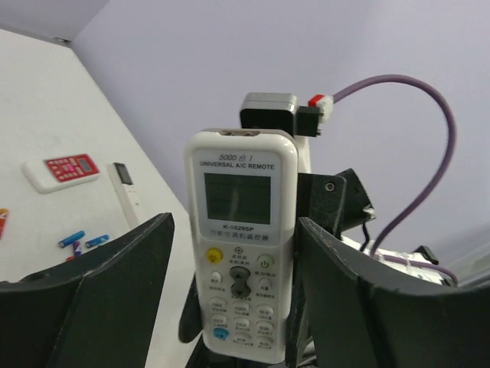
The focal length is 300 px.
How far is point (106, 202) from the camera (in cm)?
55.4
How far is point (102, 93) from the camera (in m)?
0.748
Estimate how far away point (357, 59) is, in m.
0.643
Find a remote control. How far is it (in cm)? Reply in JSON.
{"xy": [240, 170], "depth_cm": 12.3}
